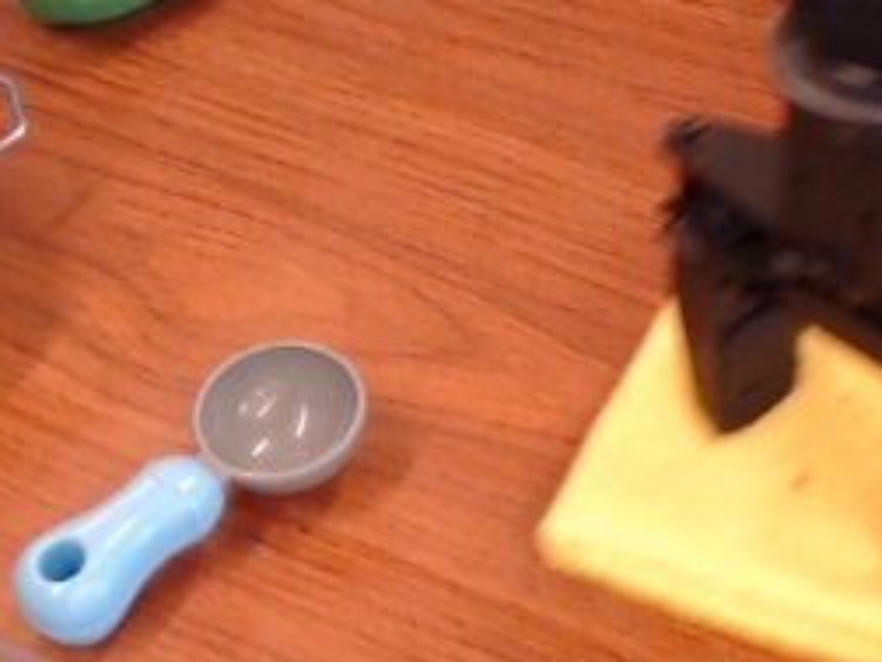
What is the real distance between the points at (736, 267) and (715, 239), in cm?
0.7
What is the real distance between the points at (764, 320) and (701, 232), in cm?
2.9
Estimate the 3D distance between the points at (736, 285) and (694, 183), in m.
0.024
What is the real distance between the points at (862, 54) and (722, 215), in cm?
7.3
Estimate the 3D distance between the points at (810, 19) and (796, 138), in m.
0.030
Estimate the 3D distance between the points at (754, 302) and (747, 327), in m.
0.006
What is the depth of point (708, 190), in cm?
43.6
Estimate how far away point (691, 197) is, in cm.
44.5
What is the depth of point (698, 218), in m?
0.436
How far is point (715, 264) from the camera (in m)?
0.430
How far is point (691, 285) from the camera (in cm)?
44.0
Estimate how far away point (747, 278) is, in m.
0.432
